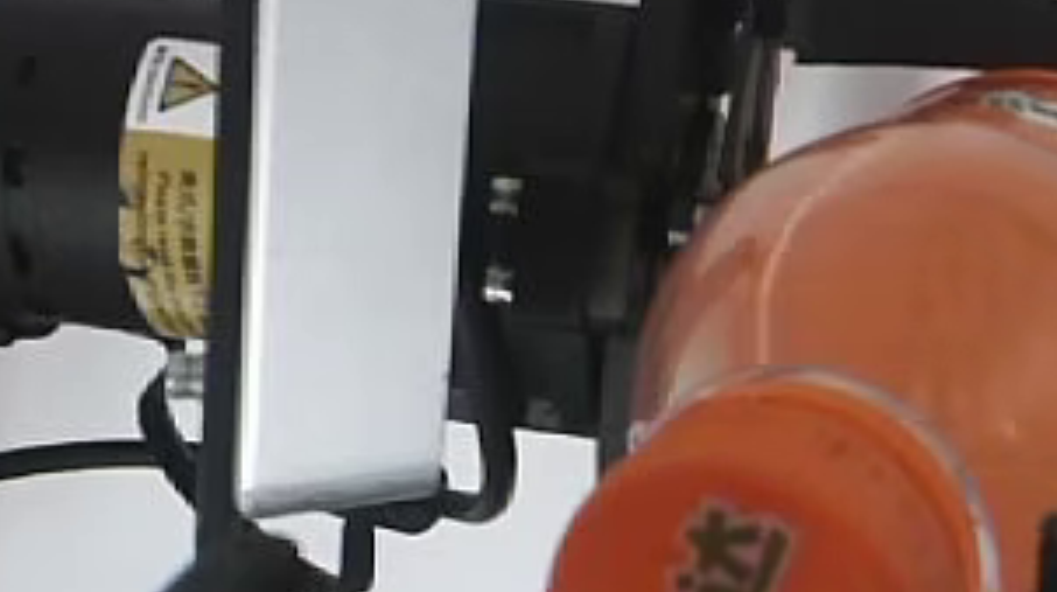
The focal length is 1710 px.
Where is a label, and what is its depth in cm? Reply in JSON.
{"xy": [169, 134], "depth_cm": 24.9}
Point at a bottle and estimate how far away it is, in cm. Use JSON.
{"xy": [985, 313], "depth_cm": 16.3}
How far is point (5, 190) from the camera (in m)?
0.254
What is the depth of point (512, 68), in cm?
23.9
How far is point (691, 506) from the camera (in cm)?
13.1
